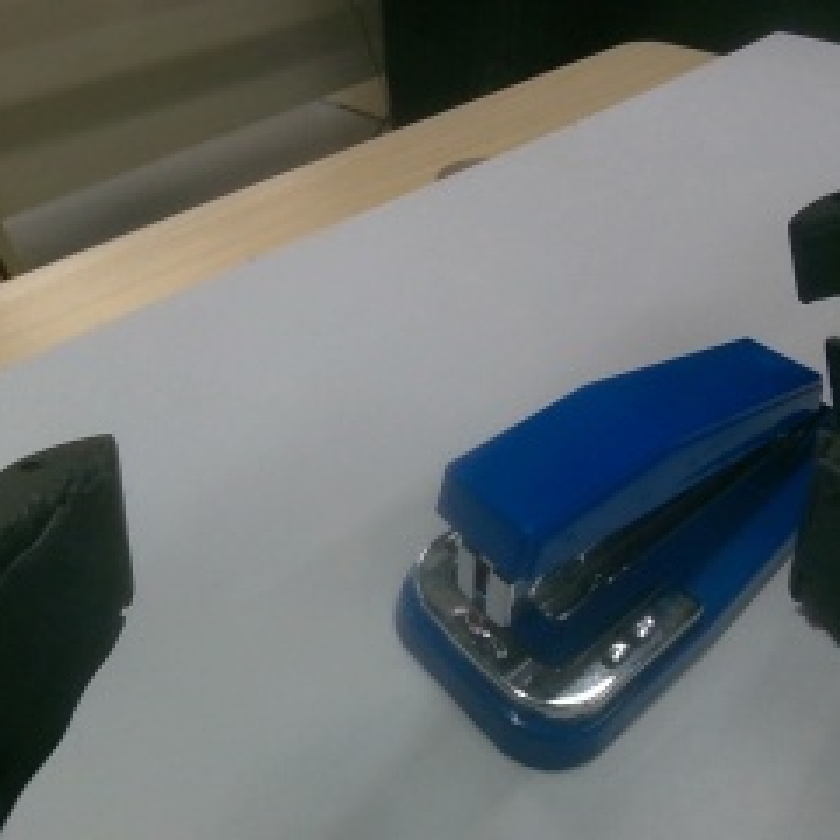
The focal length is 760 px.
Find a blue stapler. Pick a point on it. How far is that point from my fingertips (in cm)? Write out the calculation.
Where the fingertips would meet: pixel (450, 471), depth ~ 11.4 cm
Blue stapler: pixel (617, 509), depth ~ 14.4 cm
Ahead = object depth - fingertip depth = 14.4 - 11.4 = 3.0 cm
Right of the fingertips ~ 3.4 cm
Down from the fingertips ~ 0.9 cm
Total distance = sqrt(ahead**2 + right**2 + down**2) = sqrt(3.0**2 + 3.4**2 + 0.9**2) = 4.6 cm
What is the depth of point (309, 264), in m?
0.306
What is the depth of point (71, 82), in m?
1.265
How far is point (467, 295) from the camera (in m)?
0.285
